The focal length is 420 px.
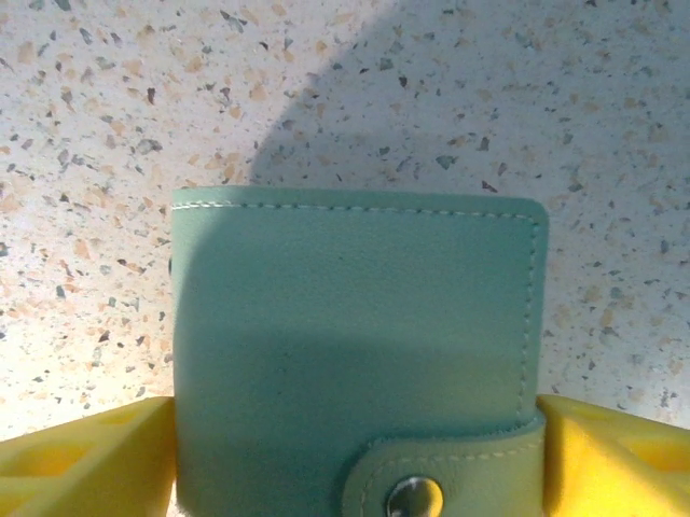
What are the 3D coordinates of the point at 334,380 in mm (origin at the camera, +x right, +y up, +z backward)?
(-2, -22, -78)

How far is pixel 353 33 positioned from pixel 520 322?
74mm

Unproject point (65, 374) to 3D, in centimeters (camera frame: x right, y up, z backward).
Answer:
(-7.0, -2.8, -10.5)

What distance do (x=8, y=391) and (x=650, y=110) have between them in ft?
0.56

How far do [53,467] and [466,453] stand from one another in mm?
72

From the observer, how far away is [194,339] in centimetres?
8.0

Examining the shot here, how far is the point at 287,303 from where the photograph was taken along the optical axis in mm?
78

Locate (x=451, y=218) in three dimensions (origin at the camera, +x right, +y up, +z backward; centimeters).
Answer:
(1.9, 0.8, -7.7)

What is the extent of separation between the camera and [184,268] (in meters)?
0.08

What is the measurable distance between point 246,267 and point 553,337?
76mm

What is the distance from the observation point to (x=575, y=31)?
3.84 inches

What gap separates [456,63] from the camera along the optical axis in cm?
9.8

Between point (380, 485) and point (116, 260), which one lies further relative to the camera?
point (116, 260)

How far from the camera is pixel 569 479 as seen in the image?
77mm

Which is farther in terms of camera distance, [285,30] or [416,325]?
[285,30]

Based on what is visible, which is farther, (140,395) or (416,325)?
(140,395)

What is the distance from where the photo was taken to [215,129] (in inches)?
3.93

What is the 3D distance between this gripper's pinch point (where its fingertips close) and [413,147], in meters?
0.06

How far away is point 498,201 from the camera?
7.8 centimetres

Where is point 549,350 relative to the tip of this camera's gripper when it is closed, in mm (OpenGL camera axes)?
(49, 13, -10)

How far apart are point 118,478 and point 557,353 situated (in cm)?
9.7

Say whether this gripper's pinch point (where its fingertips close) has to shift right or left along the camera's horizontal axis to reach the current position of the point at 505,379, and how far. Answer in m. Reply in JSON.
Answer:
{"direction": "right", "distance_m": 0.028}

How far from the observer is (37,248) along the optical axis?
10.2 cm

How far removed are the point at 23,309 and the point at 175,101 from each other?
0.209 ft
